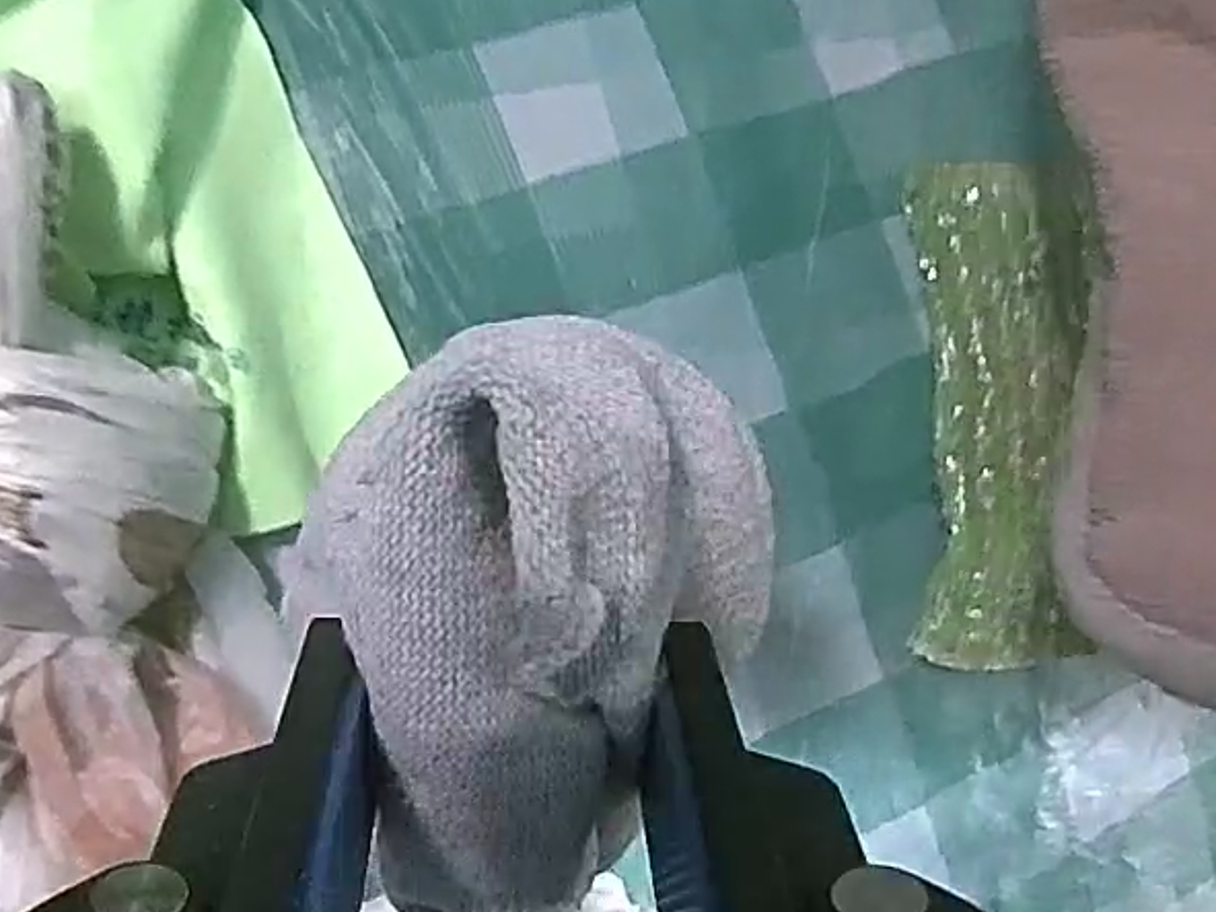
End to end, the small grey sock at x=556, y=499 spans about 0.05 metres.
The range from the camera to the small grey sock at x=556, y=499 is 0.10 metres.
The width of the small grey sock at x=556, y=499 is 0.03 metres.
